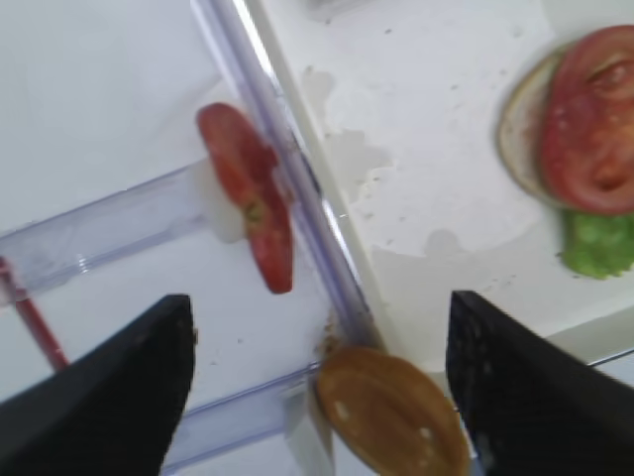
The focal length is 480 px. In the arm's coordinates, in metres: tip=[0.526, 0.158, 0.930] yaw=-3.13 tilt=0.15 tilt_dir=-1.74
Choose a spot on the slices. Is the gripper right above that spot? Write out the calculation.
Slices: pixel (249, 199)
Where the gripper would land: (310, 205)
Error right in the picture ≈ -0.027 m
Error up in the picture ≈ 0.014 m
Picture right, in the arm's axes = (cos(yaw), sin(yaw)) = (cos(-3.13), sin(-3.13)) = (-1.000, -0.012)
Picture up, in the arm's axes = (-sin(yaw), cos(yaw)) = (0.012, -1.000)
Move = error right * picture right + error up * picture up = -0.027 * (-1.000, -0.012) + 0.014 * (0.012, -1.000) = (0.027, -0.014) m
Goal = tip + move = (0.526, 0.158) + (0.027, -0.014) = (0.553, 0.144) m
Distance to move = sqrt(0.027^2 + (-0.014)^2) = 0.030 m
Lined up (within 0.02 m)? 0.030 >= 0.02, so no
